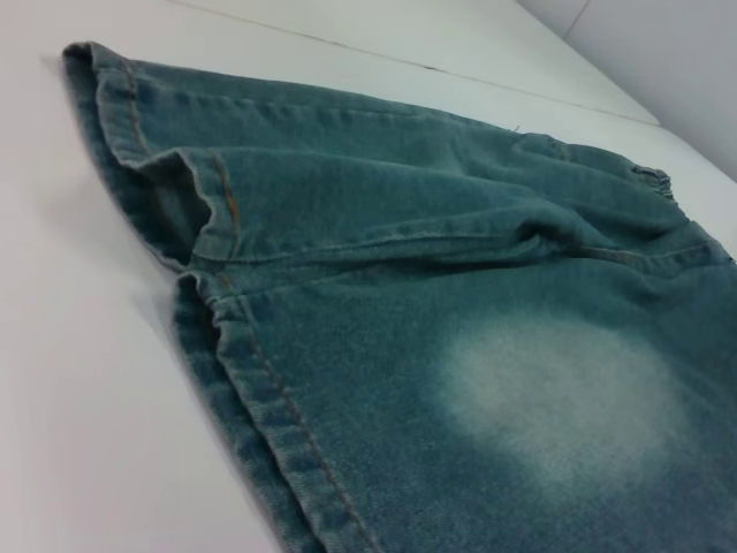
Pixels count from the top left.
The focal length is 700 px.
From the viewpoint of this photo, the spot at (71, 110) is 0.322 m away.
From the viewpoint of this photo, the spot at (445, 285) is 0.330 m away.
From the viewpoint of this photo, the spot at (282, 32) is 0.529 m away.
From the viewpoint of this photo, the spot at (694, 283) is 0.469 m away.
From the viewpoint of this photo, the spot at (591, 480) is 0.285 m away.
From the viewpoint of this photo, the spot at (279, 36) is 0.521 m away.
